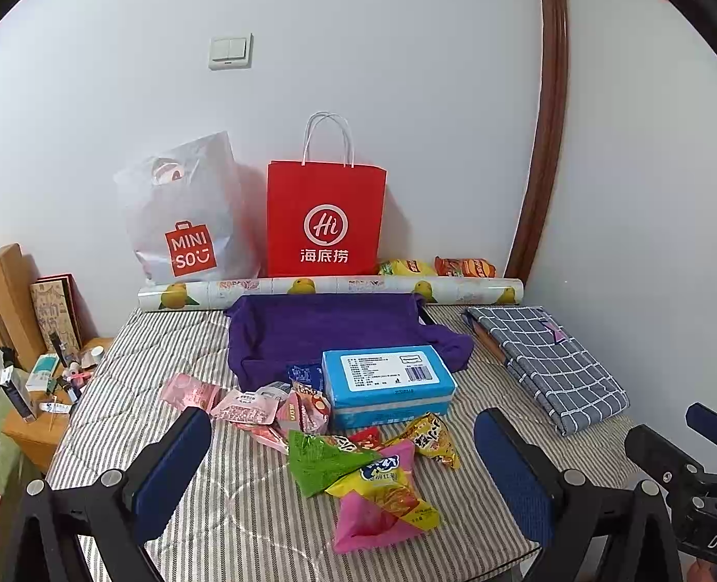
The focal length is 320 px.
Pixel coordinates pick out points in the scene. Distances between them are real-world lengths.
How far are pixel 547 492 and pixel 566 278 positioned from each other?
2.707 feet

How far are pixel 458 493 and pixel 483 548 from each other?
0.242ft

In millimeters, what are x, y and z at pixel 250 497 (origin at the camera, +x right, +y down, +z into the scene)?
(-106, 204, 253)

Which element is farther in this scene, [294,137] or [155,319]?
[294,137]

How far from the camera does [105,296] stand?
2.119 ft

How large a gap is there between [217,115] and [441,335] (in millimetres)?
615

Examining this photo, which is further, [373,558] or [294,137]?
[294,137]

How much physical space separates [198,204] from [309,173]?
207 millimetres

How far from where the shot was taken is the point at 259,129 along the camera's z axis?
57.9cm

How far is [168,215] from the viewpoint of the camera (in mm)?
487

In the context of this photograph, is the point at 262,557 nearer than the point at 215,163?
Yes

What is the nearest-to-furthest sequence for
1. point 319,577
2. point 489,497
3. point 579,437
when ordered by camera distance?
point 319,577, point 489,497, point 579,437

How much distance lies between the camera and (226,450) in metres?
0.297

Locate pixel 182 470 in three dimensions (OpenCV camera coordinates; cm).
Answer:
(-5.4, 5.4, 7.4)

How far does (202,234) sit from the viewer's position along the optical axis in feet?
1.721

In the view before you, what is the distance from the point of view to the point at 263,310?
21.87 inches

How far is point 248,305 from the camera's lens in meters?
0.532

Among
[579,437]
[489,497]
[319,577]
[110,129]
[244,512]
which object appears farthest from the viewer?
[110,129]

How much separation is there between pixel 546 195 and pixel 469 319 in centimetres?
46.3

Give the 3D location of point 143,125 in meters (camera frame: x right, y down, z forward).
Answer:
(-0.453, -0.372, 0.498)

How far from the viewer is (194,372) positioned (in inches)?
16.14

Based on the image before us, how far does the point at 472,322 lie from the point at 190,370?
51.9cm

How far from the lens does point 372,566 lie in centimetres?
20.2
